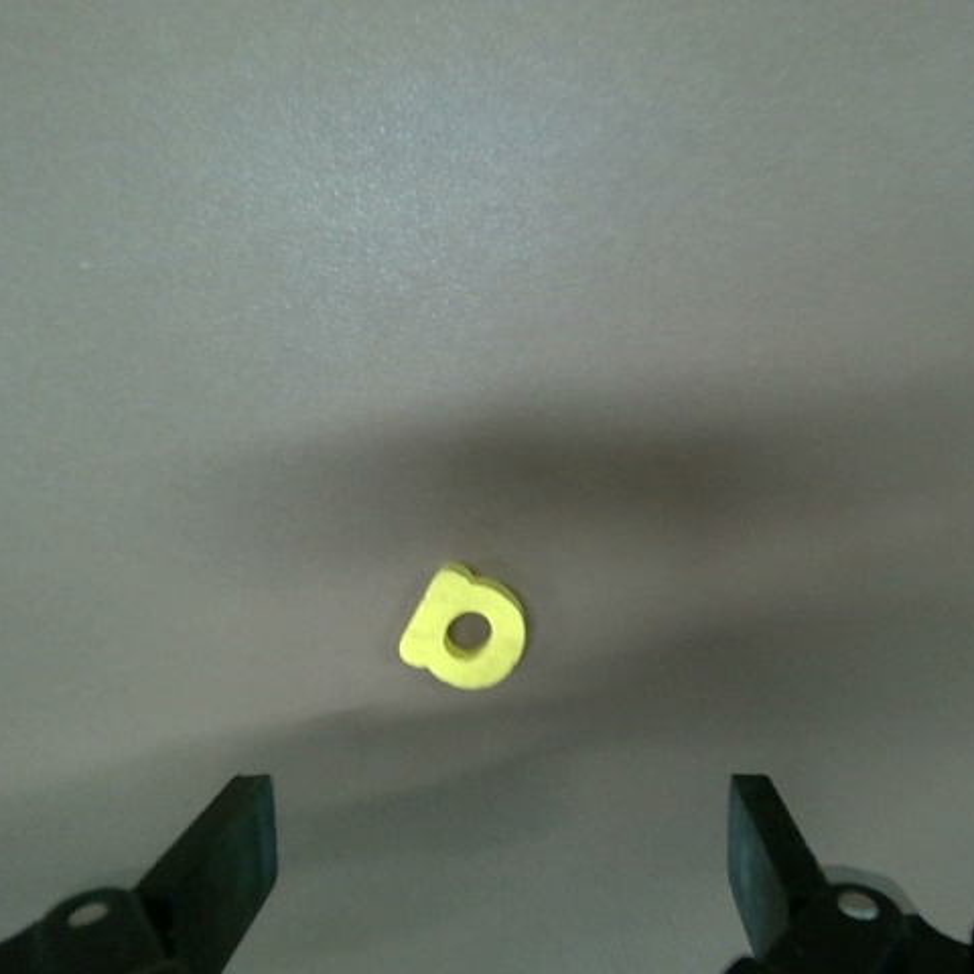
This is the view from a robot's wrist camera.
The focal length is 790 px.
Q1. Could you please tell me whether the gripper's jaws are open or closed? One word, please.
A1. Open

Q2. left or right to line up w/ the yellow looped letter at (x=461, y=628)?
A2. left

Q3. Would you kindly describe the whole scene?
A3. A small yellow piece shaped like a rounded letter with a hole in it lies on a plain grey surface. Two dark gripper jaws reach in from the bottom corners, and soft shadows and a patch of glare fall across the surface.

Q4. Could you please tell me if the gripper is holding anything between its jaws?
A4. No, the gripper isn't holding anything.

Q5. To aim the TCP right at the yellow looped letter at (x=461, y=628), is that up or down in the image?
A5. up

